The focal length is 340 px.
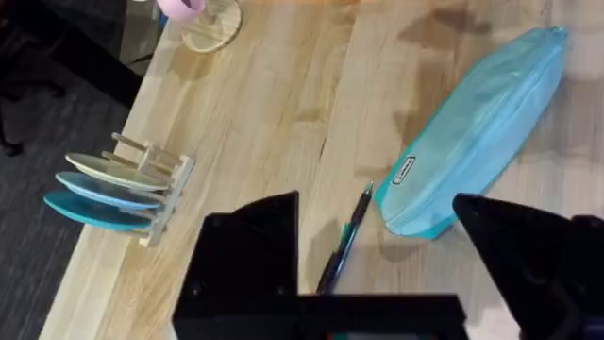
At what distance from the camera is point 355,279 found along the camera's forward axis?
14.43 inches

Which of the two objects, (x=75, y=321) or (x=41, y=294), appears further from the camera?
(x=41, y=294)

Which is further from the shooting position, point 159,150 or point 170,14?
point 159,150

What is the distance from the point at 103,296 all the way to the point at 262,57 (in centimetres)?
38.6

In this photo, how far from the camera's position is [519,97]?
0.29m

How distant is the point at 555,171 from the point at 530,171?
0.02m

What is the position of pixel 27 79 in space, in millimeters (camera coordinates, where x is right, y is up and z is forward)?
(-1608, 554, 2034)

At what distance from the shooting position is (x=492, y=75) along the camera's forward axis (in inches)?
12.61

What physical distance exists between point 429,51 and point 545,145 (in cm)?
16.7

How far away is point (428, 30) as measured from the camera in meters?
0.43

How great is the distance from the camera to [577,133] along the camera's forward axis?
34.9cm

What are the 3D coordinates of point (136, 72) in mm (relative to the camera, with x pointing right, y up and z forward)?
(-797, 495, 1682)

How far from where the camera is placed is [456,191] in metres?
0.32

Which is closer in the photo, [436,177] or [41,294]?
[436,177]

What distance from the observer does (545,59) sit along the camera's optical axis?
0.30m

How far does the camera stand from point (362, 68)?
44.0cm

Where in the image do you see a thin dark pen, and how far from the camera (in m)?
(344, 243), 0.379 m
